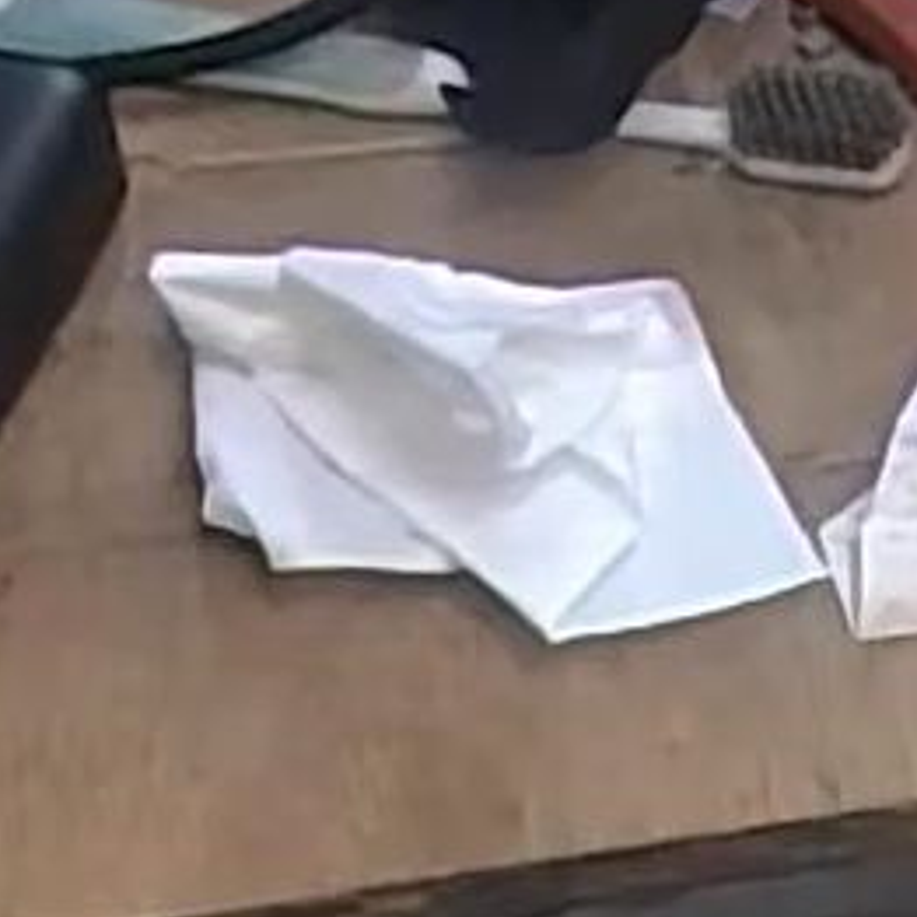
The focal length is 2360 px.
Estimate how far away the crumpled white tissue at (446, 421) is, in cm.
30.2
